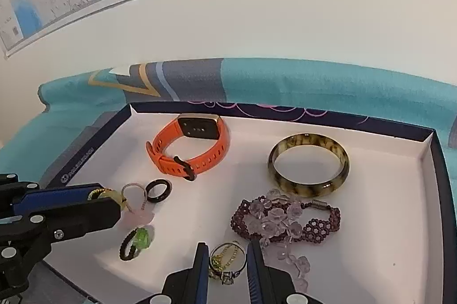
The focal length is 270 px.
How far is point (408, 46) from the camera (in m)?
0.188
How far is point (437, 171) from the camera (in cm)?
14.6
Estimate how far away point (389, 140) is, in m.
0.183
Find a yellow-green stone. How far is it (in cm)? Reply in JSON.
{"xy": [226, 264], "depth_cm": 15.7}
